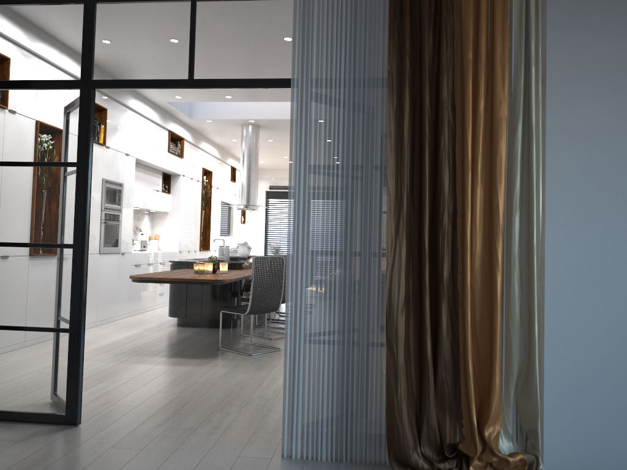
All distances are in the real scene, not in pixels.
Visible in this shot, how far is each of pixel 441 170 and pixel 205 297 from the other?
4933 millimetres

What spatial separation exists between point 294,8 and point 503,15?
1.13 meters

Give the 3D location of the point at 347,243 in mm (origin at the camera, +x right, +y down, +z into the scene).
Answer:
(184, 122, 2937)

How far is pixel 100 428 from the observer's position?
329cm

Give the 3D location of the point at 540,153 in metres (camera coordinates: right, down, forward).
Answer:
(1.19, -0.35, 2.84)

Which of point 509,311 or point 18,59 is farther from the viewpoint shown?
point 18,59

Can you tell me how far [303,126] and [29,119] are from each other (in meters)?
1.82

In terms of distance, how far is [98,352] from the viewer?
5.51 m

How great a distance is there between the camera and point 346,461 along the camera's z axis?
2.89 metres

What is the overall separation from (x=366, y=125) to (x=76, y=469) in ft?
7.56

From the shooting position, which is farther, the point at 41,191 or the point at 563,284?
the point at 41,191

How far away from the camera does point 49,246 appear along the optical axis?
11.2 feet

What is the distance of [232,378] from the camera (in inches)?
181

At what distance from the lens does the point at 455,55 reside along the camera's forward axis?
2.91 m

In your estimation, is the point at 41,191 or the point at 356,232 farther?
the point at 41,191

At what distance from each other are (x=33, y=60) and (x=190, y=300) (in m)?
4.21

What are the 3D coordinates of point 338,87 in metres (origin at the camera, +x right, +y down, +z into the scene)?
(0.14, -0.74, 3.01)

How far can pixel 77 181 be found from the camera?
11.1 ft

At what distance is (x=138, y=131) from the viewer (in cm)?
826

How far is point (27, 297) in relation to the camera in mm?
3407

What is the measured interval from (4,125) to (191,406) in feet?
7.33
